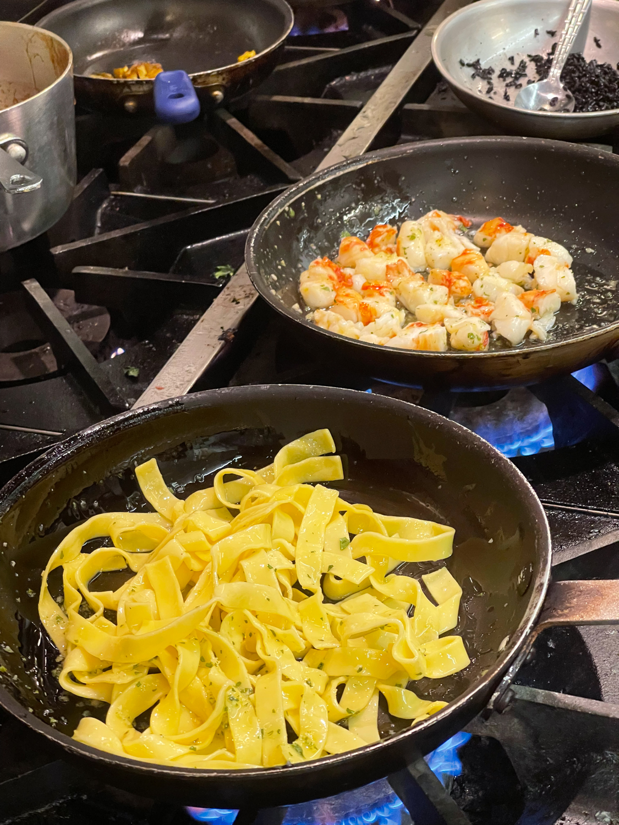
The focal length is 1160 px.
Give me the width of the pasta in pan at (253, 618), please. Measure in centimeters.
22.9
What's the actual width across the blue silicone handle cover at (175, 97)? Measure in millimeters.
33
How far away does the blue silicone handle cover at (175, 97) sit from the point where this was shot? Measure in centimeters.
90.9
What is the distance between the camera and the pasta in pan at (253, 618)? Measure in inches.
25.3
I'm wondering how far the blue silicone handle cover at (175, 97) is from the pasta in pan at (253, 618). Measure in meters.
0.454
